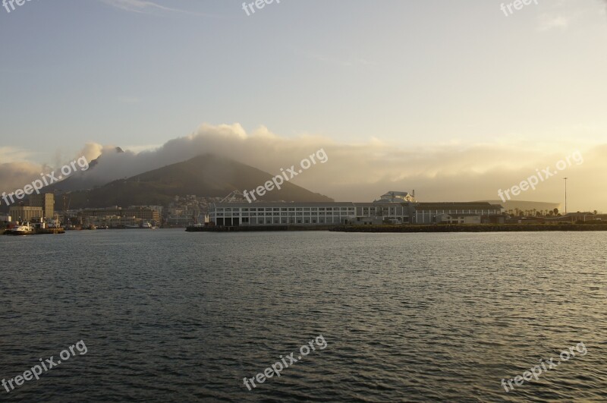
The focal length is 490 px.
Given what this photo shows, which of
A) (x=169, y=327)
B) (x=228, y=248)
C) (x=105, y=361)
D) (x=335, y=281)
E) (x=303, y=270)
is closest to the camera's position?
(x=105, y=361)

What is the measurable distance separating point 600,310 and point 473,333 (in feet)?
26.6

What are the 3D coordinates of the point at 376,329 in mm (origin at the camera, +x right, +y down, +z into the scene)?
(2876, 5007, 19219)

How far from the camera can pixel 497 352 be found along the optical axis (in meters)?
16.0

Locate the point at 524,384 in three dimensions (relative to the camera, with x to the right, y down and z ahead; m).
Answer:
(6.07, 5.02, 13.42)

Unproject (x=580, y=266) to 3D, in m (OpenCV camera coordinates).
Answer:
(23.29, 5.48, 41.09)

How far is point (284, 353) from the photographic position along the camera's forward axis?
16.3 metres

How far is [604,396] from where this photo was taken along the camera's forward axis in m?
12.4

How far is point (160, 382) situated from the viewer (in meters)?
13.8

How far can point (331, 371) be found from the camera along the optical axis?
1458 cm

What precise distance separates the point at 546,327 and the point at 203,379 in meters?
13.5

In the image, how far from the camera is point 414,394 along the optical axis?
12.8m

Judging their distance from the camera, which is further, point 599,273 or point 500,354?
point 599,273

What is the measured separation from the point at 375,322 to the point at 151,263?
34.4m

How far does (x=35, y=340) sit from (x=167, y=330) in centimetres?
472

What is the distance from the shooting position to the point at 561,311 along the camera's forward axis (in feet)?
72.7

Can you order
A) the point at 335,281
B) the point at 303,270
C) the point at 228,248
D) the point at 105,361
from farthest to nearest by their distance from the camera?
the point at 228,248 > the point at 303,270 > the point at 335,281 > the point at 105,361

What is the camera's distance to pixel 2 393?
1327 cm

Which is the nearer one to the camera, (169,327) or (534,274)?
(169,327)

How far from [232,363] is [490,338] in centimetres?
928

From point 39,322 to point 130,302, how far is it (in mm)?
5247

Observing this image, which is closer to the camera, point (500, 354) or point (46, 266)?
point (500, 354)

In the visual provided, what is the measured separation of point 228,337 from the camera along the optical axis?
18359mm
